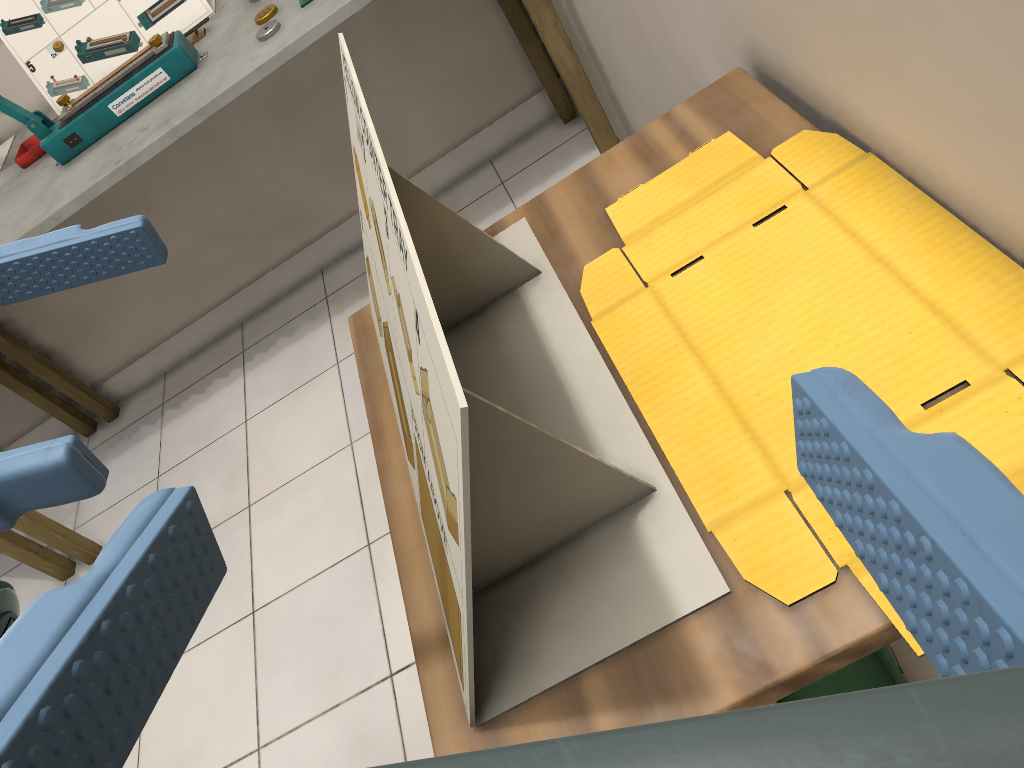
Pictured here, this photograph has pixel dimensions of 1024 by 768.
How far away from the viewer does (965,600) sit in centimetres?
8.9

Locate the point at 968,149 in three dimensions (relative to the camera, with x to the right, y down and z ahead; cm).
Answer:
(26.5, -13.6, 46.8)

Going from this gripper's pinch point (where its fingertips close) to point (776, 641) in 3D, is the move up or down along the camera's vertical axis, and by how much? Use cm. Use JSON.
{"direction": "down", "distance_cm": 11.9}

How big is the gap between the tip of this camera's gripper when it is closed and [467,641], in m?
0.29

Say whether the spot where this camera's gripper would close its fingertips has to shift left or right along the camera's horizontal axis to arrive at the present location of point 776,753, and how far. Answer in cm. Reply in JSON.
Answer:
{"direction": "right", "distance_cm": 2.2}

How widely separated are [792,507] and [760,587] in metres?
0.05

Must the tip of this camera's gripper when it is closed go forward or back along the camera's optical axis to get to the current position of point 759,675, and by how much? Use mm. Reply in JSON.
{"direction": "forward", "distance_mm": 270}

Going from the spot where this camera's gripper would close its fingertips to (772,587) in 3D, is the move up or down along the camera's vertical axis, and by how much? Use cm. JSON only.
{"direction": "down", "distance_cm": 9.4}

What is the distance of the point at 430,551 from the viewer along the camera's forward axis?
0.55m

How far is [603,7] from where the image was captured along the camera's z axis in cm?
122.1

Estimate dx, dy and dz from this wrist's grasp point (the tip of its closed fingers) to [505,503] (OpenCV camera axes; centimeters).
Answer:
(-0.1, 5.4, 32.9)

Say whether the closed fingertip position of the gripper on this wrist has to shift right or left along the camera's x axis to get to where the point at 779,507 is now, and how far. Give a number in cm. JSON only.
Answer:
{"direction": "right", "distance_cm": 15.8}

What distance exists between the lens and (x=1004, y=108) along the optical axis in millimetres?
413

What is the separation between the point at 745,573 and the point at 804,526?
0.04 meters

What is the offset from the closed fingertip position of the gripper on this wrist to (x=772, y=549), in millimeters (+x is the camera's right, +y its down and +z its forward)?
(150, 76, 303)

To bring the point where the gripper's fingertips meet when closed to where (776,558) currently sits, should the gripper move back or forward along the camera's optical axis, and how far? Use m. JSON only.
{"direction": "forward", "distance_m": 0.299}

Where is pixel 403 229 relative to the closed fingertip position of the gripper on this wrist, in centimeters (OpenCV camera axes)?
(-5.0, -9.3, 24.6)

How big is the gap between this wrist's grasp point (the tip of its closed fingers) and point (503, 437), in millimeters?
291

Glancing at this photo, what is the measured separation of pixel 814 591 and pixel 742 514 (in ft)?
0.20

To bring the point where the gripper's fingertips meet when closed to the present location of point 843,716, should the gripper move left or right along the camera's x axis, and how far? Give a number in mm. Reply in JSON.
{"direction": "right", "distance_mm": 27}
